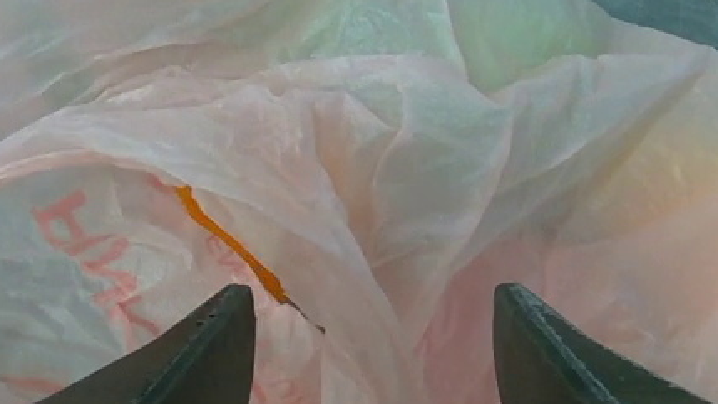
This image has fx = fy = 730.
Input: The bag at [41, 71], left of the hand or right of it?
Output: left
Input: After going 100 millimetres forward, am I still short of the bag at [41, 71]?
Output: no
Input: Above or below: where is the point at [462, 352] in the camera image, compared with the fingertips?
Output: below
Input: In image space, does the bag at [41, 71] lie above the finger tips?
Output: yes
